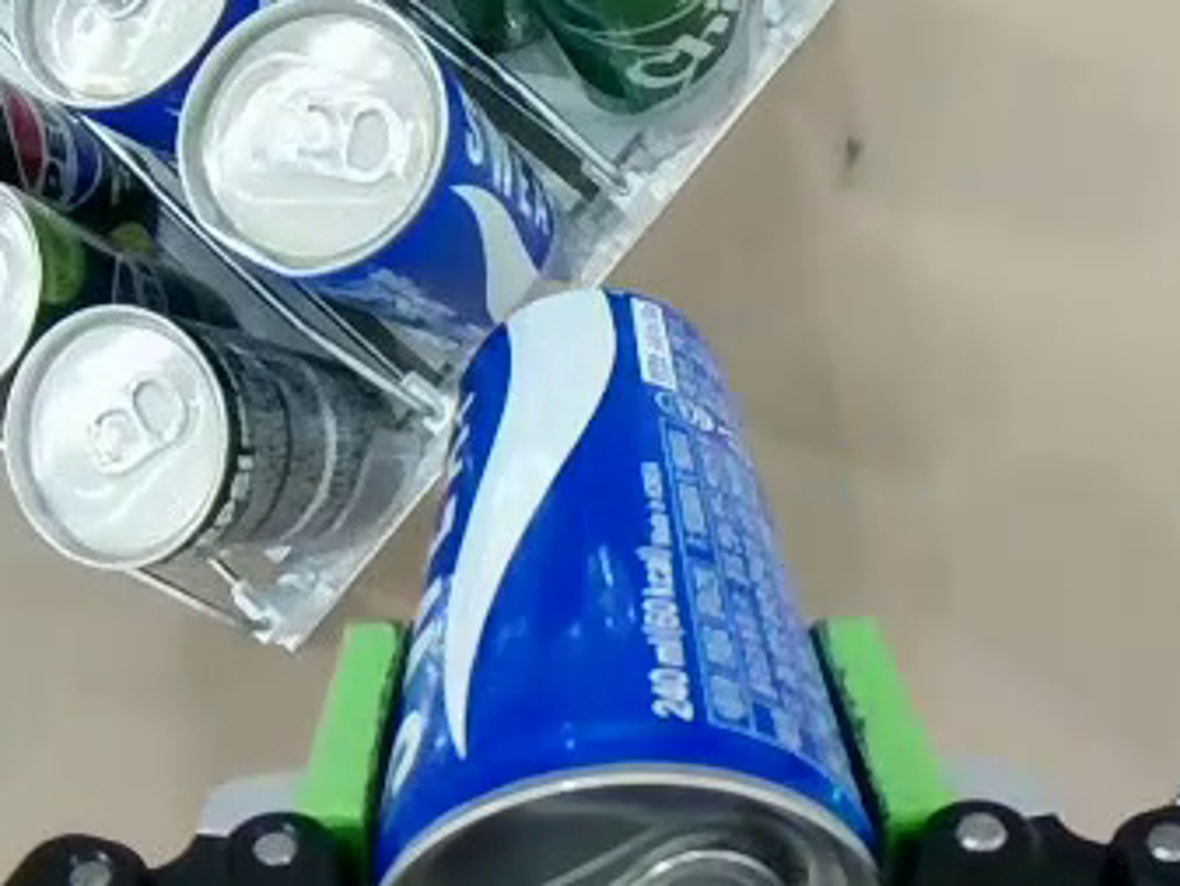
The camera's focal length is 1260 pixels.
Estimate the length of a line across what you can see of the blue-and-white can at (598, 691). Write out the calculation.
Actual size ≈ 4.4 cm
Endpoints: (397, 691), (831, 691)
Size in the image = 831 - 397 = 434 px
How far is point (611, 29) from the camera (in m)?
0.266
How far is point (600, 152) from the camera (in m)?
0.354
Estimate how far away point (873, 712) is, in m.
0.125
